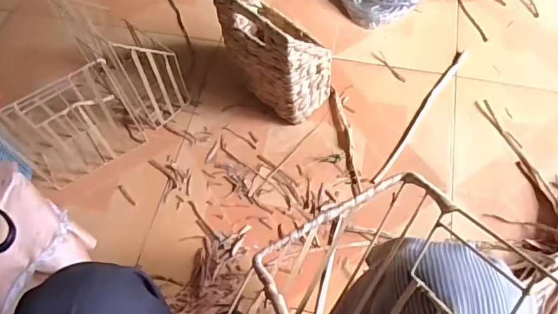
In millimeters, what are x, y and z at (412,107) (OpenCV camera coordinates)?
(308, -115, 1007)

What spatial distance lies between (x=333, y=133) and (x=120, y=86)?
0.460 m

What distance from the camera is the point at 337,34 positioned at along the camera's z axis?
3.615ft

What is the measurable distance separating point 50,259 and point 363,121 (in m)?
0.677

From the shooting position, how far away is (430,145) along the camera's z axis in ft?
3.165

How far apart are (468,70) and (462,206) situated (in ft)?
1.160

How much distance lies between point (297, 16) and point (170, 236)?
2.107ft

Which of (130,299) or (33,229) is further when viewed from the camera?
(33,229)

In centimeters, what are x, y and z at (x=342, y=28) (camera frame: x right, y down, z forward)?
(16.4, -33.0, 111.1)

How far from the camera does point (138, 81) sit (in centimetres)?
89.1

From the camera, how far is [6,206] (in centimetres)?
48.1

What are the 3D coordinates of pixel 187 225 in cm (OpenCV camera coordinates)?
(-18.4, 13.5, 90.2)

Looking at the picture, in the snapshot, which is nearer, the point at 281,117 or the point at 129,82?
the point at 129,82

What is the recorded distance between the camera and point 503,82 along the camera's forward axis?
104.0 cm

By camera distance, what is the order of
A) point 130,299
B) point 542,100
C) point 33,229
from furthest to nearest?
point 542,100
point 33,229
point 130,299

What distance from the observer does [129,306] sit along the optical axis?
382 mm

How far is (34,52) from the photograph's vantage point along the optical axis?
3.659 feet

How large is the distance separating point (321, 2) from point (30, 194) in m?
0.888

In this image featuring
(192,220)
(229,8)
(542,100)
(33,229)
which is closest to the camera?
(33,229)

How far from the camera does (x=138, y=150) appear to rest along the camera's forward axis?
984mm

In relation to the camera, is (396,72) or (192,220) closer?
(192,220)

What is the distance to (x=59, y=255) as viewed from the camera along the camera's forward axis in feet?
1.847

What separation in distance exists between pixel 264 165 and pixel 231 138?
105 mm
